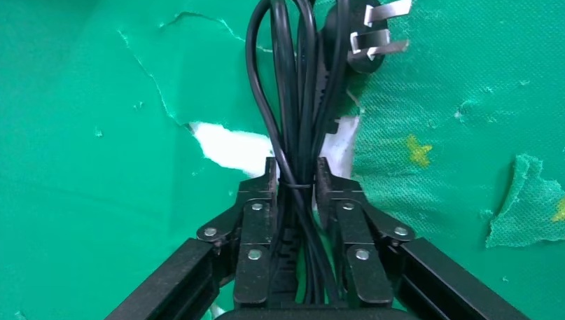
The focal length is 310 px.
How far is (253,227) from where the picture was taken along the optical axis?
10.9 centimetres

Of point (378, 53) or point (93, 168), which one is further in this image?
point (93, 168)

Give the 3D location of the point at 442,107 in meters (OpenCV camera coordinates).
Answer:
(0.083, -0.027, 0.159)

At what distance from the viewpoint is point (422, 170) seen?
16.4 centimetres

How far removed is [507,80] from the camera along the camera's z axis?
0.493 feet

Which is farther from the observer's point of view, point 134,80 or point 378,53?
point 134,80

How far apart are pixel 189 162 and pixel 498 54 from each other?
0.603 ft

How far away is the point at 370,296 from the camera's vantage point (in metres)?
0.081

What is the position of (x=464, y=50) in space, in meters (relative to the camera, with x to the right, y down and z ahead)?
(0.092, -0.055, 0.154)

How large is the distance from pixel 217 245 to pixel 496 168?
143mm

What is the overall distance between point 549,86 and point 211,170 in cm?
18.6

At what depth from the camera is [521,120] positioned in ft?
0.493

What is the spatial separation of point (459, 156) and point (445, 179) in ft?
0.045

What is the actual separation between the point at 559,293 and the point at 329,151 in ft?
0.443

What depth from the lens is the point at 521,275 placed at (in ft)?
0.513

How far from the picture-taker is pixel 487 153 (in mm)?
155

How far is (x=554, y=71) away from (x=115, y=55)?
25.2 cm

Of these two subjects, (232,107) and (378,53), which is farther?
(232,107)

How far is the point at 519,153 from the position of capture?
0.151 meters

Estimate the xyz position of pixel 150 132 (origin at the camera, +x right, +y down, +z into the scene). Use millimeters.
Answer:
(-91, -19, 208)

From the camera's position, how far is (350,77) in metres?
0.168
